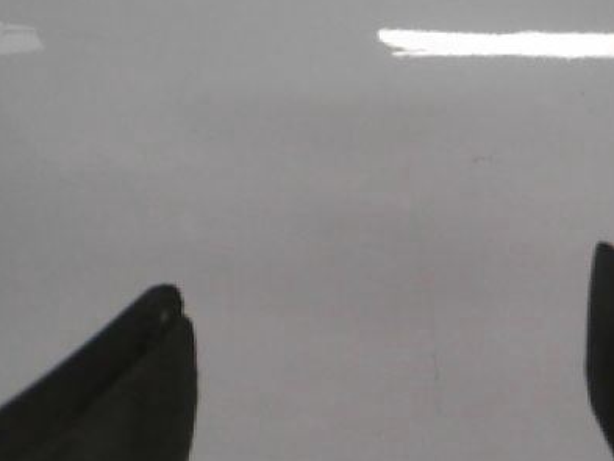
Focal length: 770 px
### Please say distance from gripper finger tip until the whiteboard located at [385, 191]. In mm, please. Leave out the unit.
237

